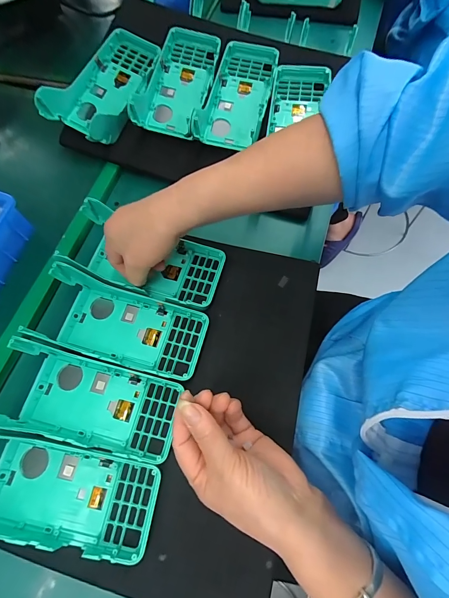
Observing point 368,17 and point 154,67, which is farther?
point 368,17

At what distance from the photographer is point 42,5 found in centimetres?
55.8

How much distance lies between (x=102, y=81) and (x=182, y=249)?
0.27 metres

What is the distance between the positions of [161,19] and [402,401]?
0.61 meters

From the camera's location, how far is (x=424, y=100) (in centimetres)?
21.4

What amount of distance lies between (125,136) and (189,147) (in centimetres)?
8.9

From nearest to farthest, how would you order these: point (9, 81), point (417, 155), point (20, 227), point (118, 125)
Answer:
point (417, 155), point (20, 227), point (118, 125), point (9, 81)

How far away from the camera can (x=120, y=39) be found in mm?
431

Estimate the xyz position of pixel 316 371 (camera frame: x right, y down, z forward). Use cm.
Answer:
(9.9, 7.7, 33.2)

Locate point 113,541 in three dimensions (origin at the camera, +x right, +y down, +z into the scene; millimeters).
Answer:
(-97, 212, 272)

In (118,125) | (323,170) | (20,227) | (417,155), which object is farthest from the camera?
(118,125)

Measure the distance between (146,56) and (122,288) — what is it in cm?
34.0

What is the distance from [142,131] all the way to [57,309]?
271 mm

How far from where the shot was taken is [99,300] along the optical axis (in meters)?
0.35

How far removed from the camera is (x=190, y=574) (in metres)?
0.26

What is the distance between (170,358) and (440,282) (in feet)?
0.81

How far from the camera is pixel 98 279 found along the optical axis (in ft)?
1.10

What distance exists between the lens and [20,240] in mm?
375

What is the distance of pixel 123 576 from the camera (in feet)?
0.86

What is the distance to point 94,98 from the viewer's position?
425 mm

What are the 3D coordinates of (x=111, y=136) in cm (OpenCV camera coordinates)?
(-14.8, -21.4, 40.8)

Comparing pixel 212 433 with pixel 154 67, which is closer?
pixel 212 433

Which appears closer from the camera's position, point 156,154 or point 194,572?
point 194,572
